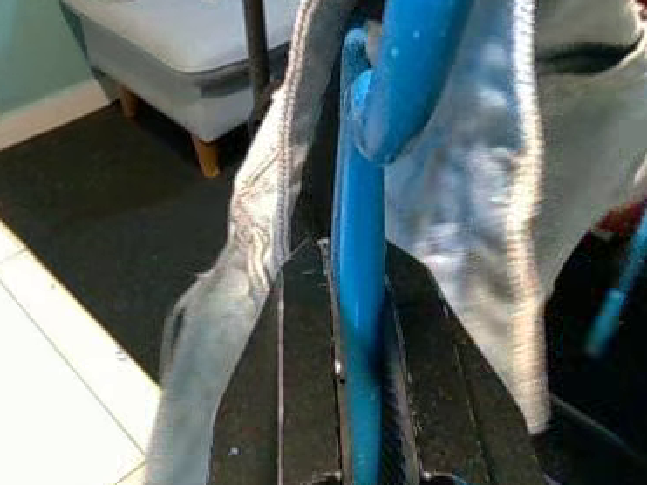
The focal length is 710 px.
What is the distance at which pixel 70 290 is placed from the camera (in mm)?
1210

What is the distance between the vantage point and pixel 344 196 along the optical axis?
3.16 inches

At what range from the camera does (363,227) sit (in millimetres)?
80

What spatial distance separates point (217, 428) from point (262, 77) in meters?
0.565

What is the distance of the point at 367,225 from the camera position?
0.080 m

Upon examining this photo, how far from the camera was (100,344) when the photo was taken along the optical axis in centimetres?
113.6

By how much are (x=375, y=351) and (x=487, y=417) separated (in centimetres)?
1.5

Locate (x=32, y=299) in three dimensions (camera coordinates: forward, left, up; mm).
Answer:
(1203, 503, -97)

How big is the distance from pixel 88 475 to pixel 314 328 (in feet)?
3.312

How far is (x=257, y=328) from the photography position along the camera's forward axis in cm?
8.3

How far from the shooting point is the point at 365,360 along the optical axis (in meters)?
0.084

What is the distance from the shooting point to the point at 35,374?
109.5cm

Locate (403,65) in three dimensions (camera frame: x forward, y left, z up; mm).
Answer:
(65, -7, 17)

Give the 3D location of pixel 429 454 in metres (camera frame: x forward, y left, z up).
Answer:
(0.070, -0.010, -0.020)

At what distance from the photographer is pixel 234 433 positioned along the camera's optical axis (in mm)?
73
